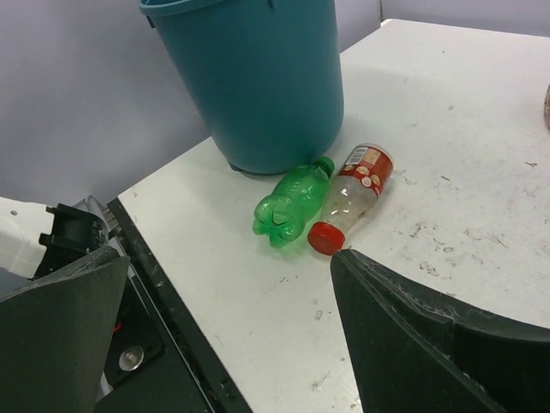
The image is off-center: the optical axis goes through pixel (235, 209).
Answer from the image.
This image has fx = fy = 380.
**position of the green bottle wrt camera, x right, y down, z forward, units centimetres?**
5.7, 0.1, 43.2

